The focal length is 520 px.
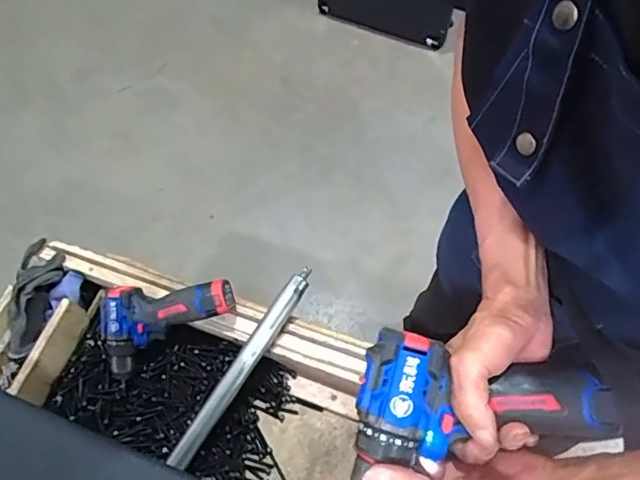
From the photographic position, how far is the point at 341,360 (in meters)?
0.758

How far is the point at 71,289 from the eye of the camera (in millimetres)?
842

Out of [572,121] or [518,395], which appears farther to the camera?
[518,395]

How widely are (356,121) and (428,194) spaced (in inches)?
14.52

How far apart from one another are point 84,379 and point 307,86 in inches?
51.51

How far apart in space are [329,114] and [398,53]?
0.386m

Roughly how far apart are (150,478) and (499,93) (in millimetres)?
401

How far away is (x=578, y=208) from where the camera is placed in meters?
0.345

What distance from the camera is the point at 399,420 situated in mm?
388

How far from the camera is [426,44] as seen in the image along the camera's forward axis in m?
1.885

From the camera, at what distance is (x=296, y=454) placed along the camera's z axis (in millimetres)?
770

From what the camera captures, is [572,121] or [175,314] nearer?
[572,121]

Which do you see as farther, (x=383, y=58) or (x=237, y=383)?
(x=383, y=58)

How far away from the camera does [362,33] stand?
6.344 feet

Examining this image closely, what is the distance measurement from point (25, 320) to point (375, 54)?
1.505 meters

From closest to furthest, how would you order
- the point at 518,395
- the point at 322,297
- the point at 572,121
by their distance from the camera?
1. the point at 572,121
2. the point at 518,395
3. the point at 322,297

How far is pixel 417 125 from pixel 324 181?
1.245 ft

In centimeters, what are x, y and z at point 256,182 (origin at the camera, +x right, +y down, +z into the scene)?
(-21.4, -19.4, 174.0)

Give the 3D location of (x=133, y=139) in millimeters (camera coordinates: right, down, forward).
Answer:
(-584, -316, 1614)

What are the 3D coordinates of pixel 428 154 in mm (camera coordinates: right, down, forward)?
(344, -272, 1658)

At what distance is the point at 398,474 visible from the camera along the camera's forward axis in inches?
14.59

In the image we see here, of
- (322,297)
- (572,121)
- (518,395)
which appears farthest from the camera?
(322,297)

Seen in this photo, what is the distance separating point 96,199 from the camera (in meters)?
1.611
